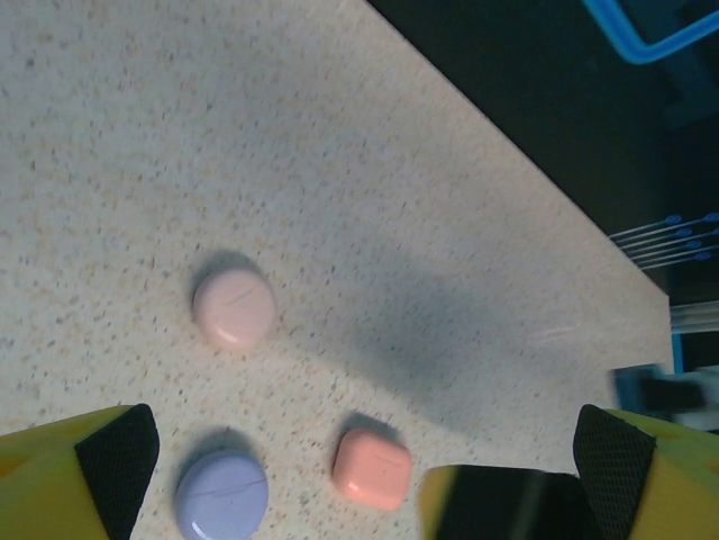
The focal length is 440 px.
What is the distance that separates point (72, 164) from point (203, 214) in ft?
0.238

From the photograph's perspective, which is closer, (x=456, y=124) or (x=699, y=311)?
(x=456, y=124)

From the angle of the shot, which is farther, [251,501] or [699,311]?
[699,311]

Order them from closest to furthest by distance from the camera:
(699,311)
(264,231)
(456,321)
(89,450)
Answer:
(89,450)
(264,231)
(456,321)
(699,311)

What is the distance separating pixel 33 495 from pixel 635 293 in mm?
776

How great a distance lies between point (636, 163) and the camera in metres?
0.522

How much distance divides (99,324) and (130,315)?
1.5cm

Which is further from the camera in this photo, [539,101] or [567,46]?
[539,101]

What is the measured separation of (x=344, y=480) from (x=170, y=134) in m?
0.242

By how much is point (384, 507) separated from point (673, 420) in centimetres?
18.4

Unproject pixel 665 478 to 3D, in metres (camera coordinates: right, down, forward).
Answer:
(0.047, 0.032, 0.066)

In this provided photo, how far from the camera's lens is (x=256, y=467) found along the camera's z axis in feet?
0.786

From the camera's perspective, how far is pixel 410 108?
1.384ft

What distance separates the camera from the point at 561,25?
40.1cm

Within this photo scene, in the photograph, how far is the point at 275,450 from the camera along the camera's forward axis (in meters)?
0.268

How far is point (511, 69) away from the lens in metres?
0.450

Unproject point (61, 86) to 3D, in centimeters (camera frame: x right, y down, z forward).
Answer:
(-16.2, -10.0, 23.6)

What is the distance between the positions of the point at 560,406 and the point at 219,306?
0.397m

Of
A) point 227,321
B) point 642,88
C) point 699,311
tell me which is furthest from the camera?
point 699,311

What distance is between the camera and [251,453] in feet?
0.847

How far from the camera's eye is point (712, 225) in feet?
1.917

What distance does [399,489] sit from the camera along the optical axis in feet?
0.967

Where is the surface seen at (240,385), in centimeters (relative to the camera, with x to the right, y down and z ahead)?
(-7.1, 7.0, 26.3)
